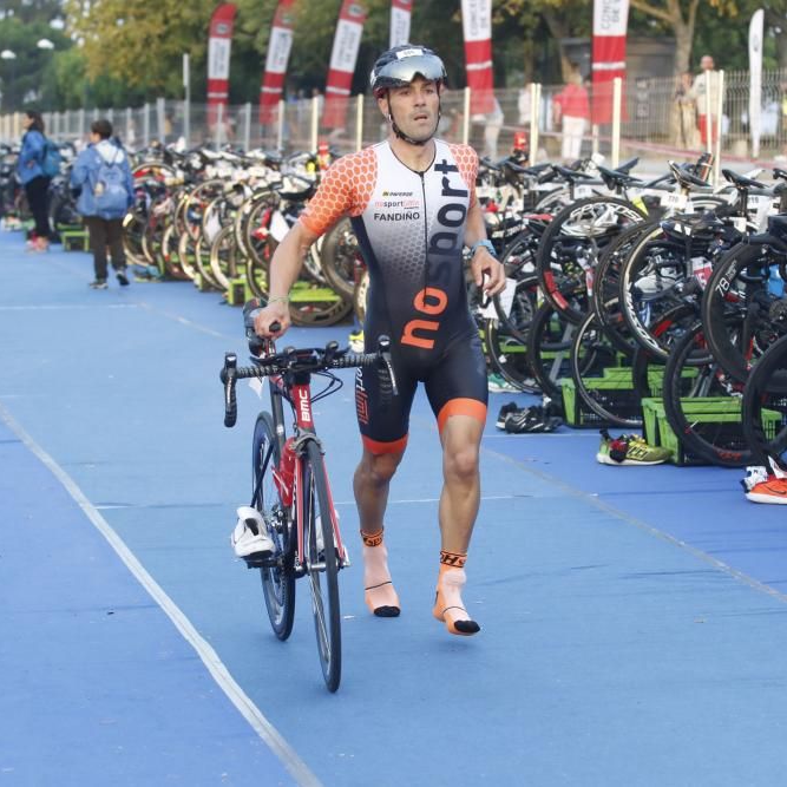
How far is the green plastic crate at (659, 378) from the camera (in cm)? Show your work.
Edges: (647, 372), (696, 374)
Actual span ~ 26.3 cm
Apparent span = sqrt((696 - 647)**2 + (374 - 372)**2) = 49 px
Focal length ~ 2020 px
Depth = focal length * actual span / apparent span = 2020 * 26.3 / 49 = 1084.2 cm
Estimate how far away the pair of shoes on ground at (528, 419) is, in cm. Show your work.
Edges: (502, 421), (562, 419)
Actual span ~ 32.6 cm
Apparent span = sqrt((562 - 502)**2 + (421 - 419)**2) = 60 px
Depth = focal length * actual span / apparent span = 2020 * 32.6 / 60 = 1097.5 cm
